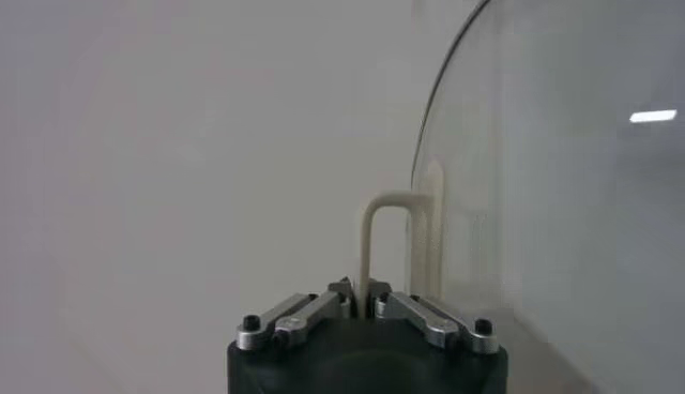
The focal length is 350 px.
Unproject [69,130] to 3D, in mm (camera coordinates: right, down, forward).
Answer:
(-423, -105, 535)

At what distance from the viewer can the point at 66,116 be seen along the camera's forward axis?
0.536m

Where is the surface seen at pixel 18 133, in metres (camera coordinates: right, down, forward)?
(-0.510, -0.102, 0.546)

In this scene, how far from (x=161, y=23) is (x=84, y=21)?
0.126 metres

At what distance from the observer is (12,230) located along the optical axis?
536 millimetres

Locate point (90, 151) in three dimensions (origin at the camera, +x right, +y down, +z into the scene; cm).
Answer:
(-38.6, -7.1, 53.0)

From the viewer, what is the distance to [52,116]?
0.540 meters

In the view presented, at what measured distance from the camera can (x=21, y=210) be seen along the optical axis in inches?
21.18

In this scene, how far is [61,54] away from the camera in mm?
540

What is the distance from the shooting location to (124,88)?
0.526 meters

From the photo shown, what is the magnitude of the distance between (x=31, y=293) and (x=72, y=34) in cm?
40.3

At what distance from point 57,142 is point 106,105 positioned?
0.323 feet

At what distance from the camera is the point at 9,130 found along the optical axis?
54.7 centimetres

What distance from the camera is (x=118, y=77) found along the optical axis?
529 millimetres

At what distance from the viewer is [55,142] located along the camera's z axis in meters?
0.536
